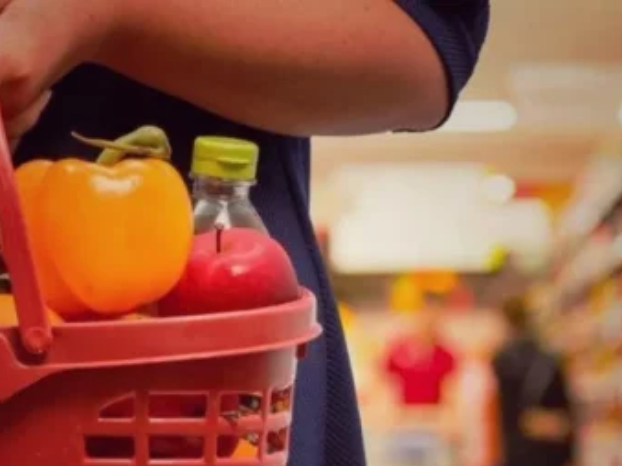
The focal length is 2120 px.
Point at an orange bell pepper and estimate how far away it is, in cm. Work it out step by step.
Position in the image: (109, 226)
Opposite edges: (63, 314), (158, 131)
Span in pixels = sqrt((158 - 63)**2 + (314 - 131)**2) = 206 px
Actual span ~ 11.7 cm
Depth = focal length * actual span / span in pixels = 2120 * 11.7 / 206 = 120.4 cm
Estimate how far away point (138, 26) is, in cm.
136.0
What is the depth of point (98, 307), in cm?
120.2
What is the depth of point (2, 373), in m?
1.131
